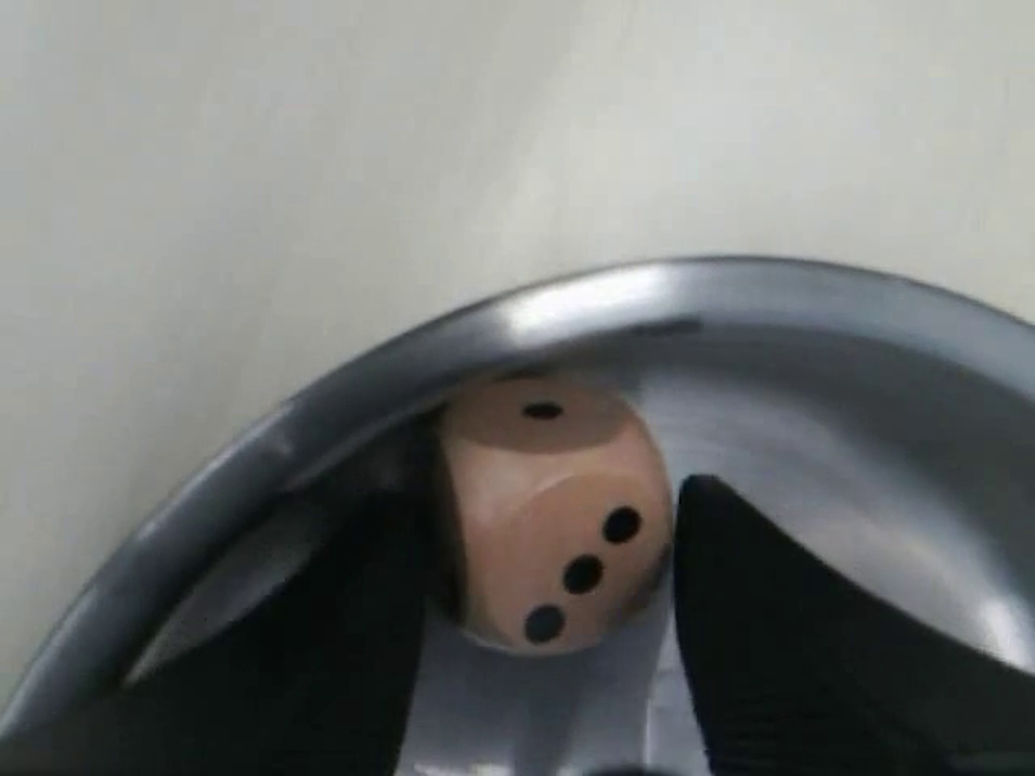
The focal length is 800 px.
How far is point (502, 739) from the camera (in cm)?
12.8
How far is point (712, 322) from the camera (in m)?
0.103
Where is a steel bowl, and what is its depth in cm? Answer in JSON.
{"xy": [647, 298], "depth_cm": 10.0}
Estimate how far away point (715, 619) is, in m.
0.079
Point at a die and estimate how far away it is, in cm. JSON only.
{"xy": [550, 510], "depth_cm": 9.9}
